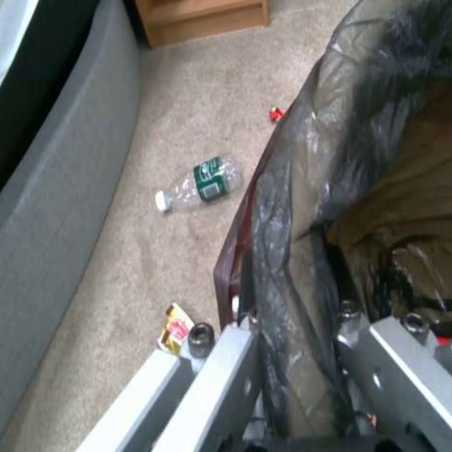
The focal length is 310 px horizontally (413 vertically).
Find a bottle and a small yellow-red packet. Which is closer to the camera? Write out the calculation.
Bottle: at (215, 177), depth: about 67.0 cm
Small yellow-red packet: at (179, 324), depth: about 55.8 cm
Depths: 55.8 < 67.0
Closer to the camera: small yellow-red packet
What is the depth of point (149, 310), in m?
0.617
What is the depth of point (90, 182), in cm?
65.9
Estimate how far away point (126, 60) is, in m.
0.826
